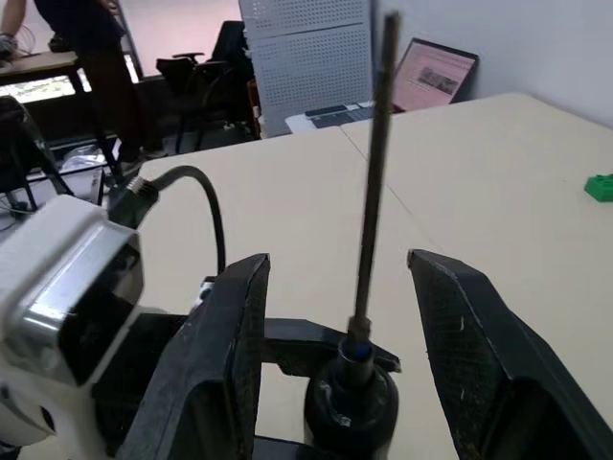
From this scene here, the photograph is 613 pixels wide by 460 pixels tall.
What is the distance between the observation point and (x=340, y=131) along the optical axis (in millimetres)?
732

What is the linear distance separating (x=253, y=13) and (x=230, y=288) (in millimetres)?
1452

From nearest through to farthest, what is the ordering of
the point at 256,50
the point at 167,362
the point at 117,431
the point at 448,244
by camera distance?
the point at 167,362, the point at 117,431, the point at 448,244, the point at 256,50

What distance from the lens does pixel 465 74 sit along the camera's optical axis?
35.34 inches

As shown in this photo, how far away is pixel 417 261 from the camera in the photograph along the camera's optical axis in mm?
99

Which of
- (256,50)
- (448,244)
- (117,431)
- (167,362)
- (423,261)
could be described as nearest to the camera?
(167,362)

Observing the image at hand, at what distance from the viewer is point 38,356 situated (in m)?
0.100

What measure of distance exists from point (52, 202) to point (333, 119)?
1.100 m

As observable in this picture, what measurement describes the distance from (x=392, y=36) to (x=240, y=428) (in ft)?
0.268

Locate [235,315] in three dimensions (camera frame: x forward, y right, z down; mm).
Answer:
(69, -13, 16)

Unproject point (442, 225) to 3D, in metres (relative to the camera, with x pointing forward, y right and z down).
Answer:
(0.448, 0.166, -0.007)

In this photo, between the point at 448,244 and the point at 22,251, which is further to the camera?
the point at 448,244

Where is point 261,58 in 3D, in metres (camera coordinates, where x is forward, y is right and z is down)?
(1.375, -0.157, -0.636)

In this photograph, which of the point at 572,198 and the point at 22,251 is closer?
the point at 22,251

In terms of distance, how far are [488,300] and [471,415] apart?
0.82 inches

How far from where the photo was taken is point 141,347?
14.0 centimetres

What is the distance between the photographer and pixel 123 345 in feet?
0.461

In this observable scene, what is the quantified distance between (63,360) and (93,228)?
0.038 metres

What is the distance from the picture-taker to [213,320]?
6.9 centimetres

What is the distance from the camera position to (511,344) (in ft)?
0.206

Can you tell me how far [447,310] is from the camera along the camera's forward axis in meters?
0.078

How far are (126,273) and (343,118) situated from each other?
3.605 ft
